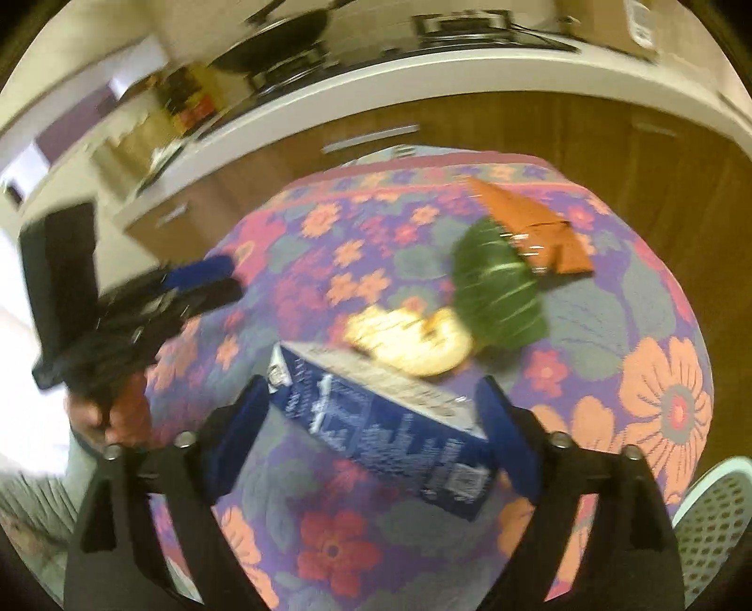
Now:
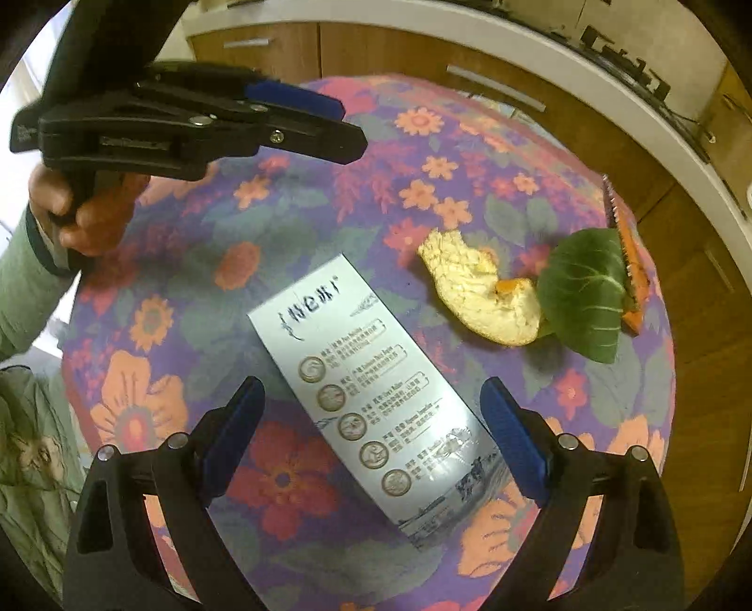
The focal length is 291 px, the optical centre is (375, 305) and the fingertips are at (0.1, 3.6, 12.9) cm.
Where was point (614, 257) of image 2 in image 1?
[493, 244]
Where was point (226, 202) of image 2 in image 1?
[215, 367]
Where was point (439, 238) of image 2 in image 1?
[360, 320]
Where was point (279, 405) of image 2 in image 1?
[308, 497]
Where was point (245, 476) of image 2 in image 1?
[305, 557]
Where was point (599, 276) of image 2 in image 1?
[487, 272]
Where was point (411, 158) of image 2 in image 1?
[325, 259]
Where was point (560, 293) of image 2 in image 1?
[471, 304]
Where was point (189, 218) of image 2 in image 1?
[196, 390]
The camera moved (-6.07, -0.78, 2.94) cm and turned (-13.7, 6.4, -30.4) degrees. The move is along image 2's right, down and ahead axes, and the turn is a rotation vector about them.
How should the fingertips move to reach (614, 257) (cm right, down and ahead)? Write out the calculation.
Match in image 1: (493, 244)
Lens distortion: too large to triangulate
Depth by eye ≈ 11.2 cm
Right of the camera ≈ 12.6 cm
Down from the camera ≈ -2.5 cm
From the fingertips = (right, down, depth) − fingertips = (12.6, -2.5, 11.2) − (0.1, 3.6, 12.9) = (12.5, -6.1, -1.7) cm
Between the fingers? no
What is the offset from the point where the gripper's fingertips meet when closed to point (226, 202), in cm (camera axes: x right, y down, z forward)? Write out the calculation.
Match in image 1: (215, 367)
Lens distortion: too large to triangulate
Depth by eye ≈ 19.8 cm
Right of the camera ≈ -11.7 cm
Down from the camera ≈ -8.1 cm
From the fingertips = (right, down, depth) − fingertips = (-11.7, -8.1, 19.8) − (0.1, 3.6, 12.9) = (-11.8, -11.7, 6.9) cm
Between the fingers? no
